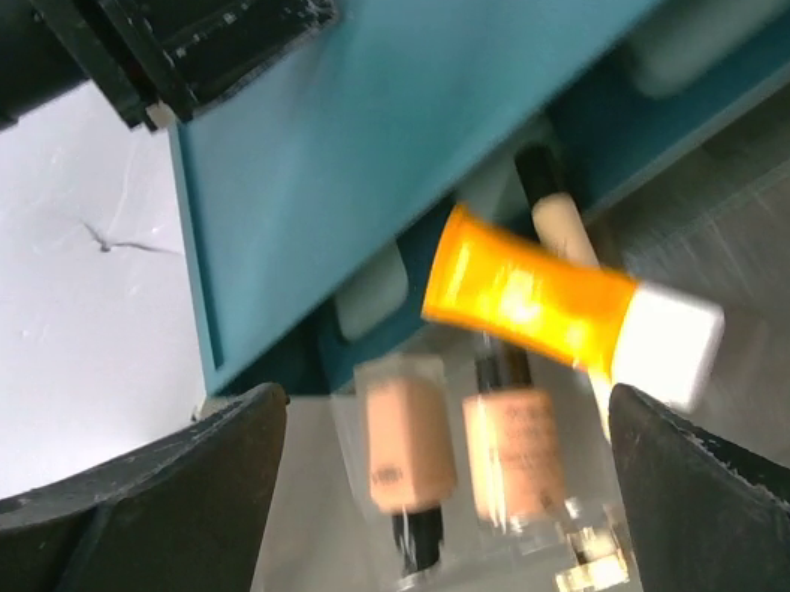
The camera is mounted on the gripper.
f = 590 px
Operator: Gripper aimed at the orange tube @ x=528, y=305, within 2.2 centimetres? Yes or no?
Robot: no
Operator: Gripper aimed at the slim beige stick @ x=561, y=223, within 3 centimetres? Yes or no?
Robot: no
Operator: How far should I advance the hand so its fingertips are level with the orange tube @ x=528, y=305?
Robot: 6.5 centimetres
